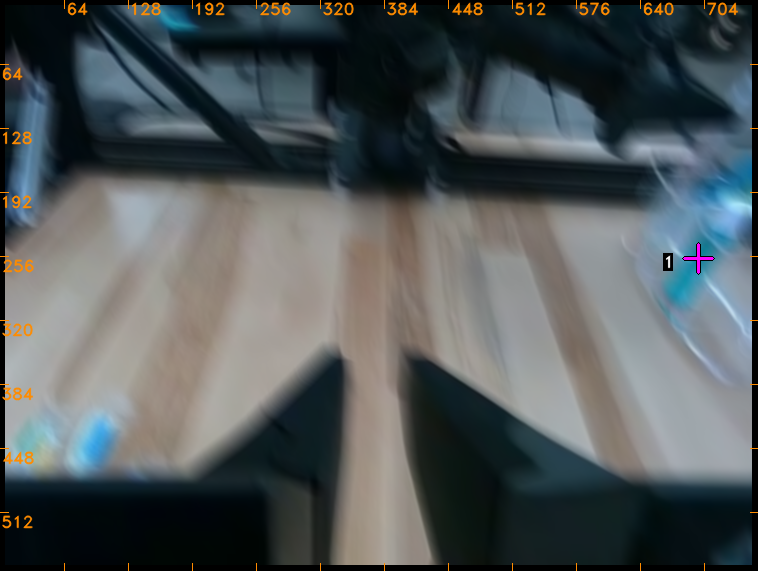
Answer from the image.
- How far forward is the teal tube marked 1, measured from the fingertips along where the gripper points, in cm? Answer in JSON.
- {"estimate_cm": 29.2}
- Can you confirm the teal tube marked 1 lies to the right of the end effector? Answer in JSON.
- {"estimate": true}
